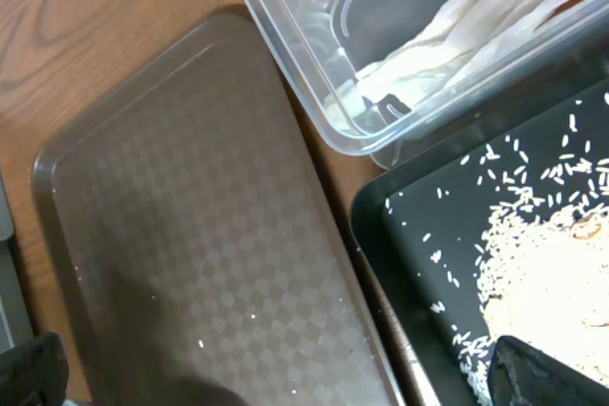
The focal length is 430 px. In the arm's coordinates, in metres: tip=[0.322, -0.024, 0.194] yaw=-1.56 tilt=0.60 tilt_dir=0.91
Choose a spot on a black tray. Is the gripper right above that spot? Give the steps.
Black tray: at (527, 115)
Spot straight below the gripper: (423, 252)
Offset right in the image ≈ 0.054 m
Offset up in the image ≈ 0.081 m
Image right, in the arm's axes = (cos(yaw), sin(yaw)) = (cos(-1.56), sin(-1.56)) = (0.011, -1.000)
Image up, in the arm's axes = (-sin(yaw), cos(yaw)) = (1.000, 0.011)
Move = offset right × image right + offset up × image up = 0.054 × (0.011, -1.000) + 0.081 × (1.000, 0.011) = (0.082, -0.053) m
Goal = tip + move = (0.322, -0.024) + (0.082, -0.053) = (0.404, -0.077) m
Length of the move = √(0.082² + (-0.053)²) = 0.098 m
Lined up (within 0.02 m)? 0.098 ≥ 0.02, so no
